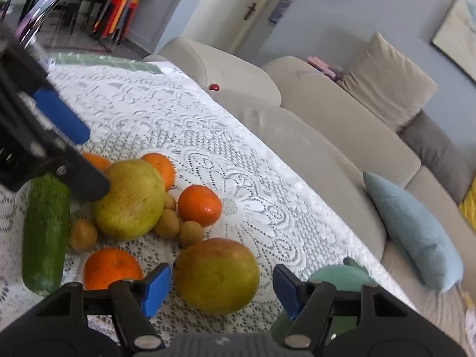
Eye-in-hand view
Question: Judging sizes from this photo as if everything were the same distance away, would you overestimate or underestimate the size of the cucumber at [48, 213] relative to the orange at [199, 205]?
Answer: Overestimate

Question: If a detector's box slid from the cucumber at [48, 213] onto the orange at [199, 205] by mistake, did it slide right or left?
Answer: Right

Question: Of the two ends of the x-interval covering the orange at [199, 205] and the cucumber at [48, 213], which, left or right, is set by the cucumber at [48, 213]?
Answer: Left

Question: If a background remover erased everything farther away than the nearer of the orange at [199, 205] and the cucumber at [48, 213], would the orange at [199, 205] be erased?
Answer: Yes

